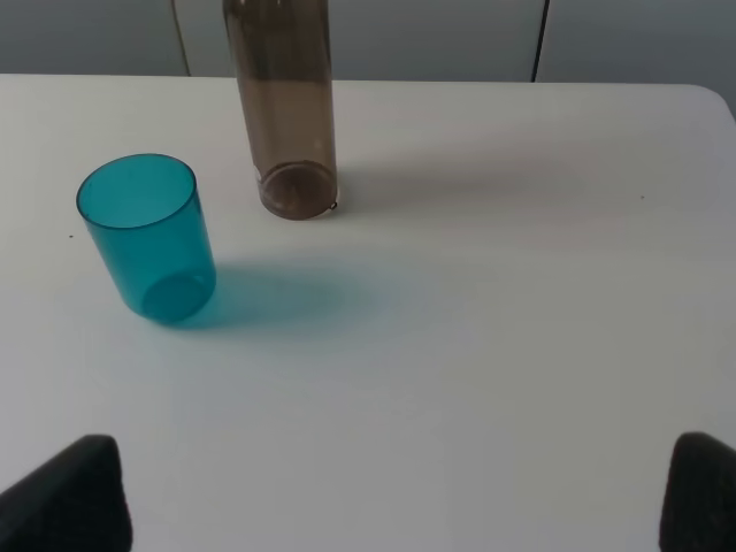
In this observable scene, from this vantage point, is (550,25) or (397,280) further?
(550,25)

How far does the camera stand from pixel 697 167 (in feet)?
1.904

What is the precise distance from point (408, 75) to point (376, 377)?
17.66 inches

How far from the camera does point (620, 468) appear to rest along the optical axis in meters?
0.397

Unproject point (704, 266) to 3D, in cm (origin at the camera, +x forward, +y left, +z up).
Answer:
(50.4, -23.8, 0.8)

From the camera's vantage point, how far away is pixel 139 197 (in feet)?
1.490

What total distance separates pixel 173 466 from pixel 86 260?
180mm

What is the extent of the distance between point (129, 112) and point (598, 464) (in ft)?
1.568

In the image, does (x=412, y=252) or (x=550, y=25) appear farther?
(x=550, y=25)

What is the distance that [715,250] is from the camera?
515 millimetres

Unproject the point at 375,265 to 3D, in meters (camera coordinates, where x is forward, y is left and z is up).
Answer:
(0.500, -0.003, 0.009)

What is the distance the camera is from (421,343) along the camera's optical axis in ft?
1.487

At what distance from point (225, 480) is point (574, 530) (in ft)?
0.621

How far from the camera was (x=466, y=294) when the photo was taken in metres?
0.482

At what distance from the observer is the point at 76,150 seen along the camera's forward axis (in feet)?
1.909

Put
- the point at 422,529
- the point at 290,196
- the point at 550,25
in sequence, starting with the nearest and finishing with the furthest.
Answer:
the point at 422,529 < the point at 290,196 < the point at 550,25

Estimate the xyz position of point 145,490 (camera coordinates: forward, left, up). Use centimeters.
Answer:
(38.5, 12.2, -11.6)

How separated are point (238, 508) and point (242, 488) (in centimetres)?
1.1

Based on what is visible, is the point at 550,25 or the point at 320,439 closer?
the point at 320,439

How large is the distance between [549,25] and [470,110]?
0.547ft

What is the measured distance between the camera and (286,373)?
0.436m

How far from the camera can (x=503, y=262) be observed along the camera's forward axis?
503 millimetres

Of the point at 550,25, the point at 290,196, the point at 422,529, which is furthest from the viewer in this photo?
the point at 550,25
